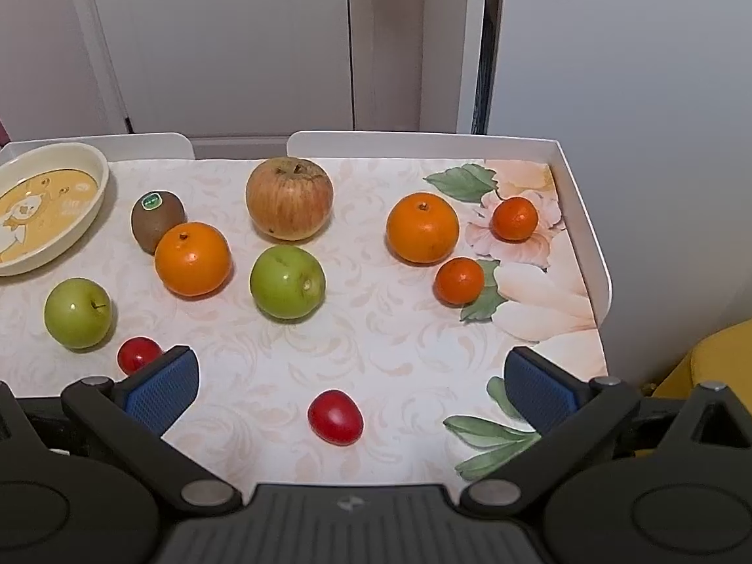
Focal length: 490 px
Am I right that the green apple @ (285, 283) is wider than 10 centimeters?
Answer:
no
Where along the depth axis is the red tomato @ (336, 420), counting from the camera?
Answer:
28.0 centimeters
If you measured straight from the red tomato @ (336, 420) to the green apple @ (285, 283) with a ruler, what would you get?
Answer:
10.2 centimeters
